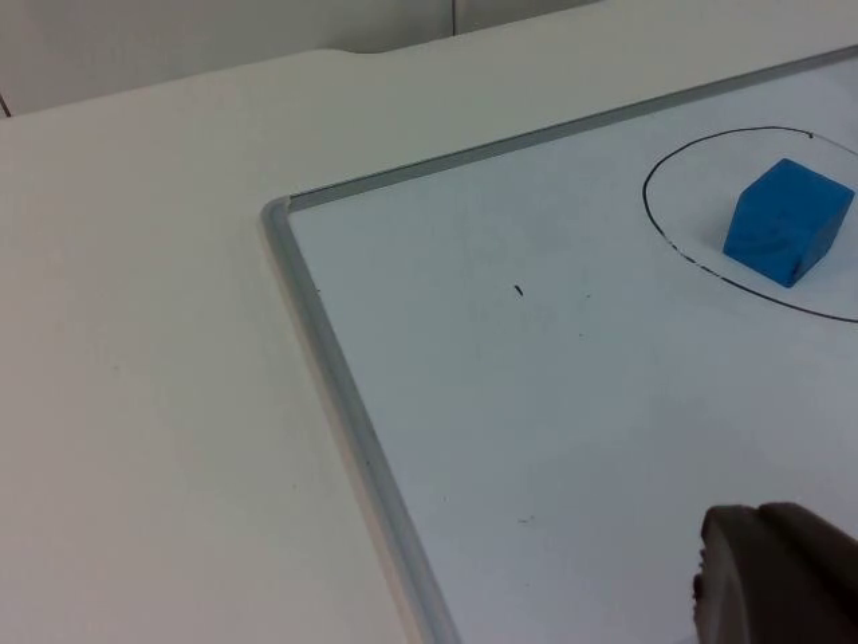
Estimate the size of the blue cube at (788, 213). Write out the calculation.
Real span ≈ 6.8 cm
Endpoints: (760, 271), (811, 170)
Span in pixels = √((811 - 760)² + (271 - 170)²) = 113 px
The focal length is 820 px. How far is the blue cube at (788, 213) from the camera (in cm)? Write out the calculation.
Depth = focal length × real span / span in pixels = 820 × 6.8 / 113 = 49.3 cm
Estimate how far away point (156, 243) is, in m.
0.57
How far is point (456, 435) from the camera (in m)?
0.46
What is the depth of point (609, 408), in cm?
46.4
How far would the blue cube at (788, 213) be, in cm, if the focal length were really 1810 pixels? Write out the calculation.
Depth = focal length × real span / span in pixels = 1810 × 6.8 / 113 = 108.9 cm
